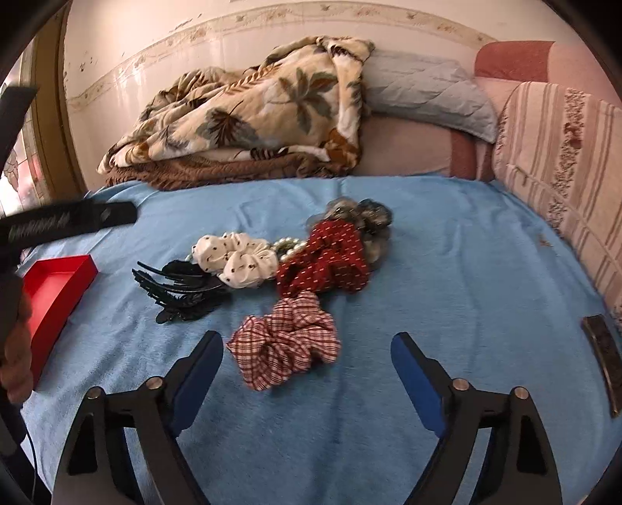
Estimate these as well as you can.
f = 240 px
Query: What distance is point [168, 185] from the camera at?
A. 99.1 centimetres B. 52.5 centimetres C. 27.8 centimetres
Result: B. 52.5 centimetres
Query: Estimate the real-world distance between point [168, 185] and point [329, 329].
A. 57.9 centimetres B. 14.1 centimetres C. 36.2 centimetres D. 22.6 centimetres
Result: A. 57.9 centimetres
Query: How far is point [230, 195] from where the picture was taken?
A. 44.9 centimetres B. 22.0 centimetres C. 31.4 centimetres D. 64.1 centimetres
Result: A. 44.9 centimetres
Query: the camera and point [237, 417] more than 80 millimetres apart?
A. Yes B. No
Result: A. Yes
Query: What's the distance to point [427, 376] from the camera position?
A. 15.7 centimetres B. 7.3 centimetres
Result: B. 7.3 centimetres
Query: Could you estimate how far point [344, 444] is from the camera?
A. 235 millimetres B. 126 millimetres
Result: B. 126 millimetres
